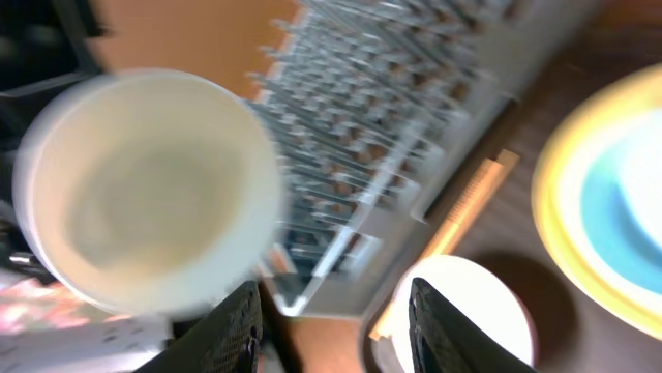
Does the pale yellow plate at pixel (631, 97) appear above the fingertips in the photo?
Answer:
Yes.
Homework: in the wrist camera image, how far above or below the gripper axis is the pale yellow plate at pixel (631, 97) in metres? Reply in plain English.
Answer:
The gripper's vertical error to the pale yellow plate, expressed in its own frame, is 0.027 m up.
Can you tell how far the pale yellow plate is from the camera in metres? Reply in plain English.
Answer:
The pale yellow plate sits 0.250 m from the camera.
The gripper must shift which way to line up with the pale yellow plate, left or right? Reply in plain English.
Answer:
To reach the pale yellow plate, the hand has to go right.
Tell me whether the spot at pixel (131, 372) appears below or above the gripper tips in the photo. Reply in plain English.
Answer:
In the photo, the spot at pixel (131, 372) is below the gripper tips.
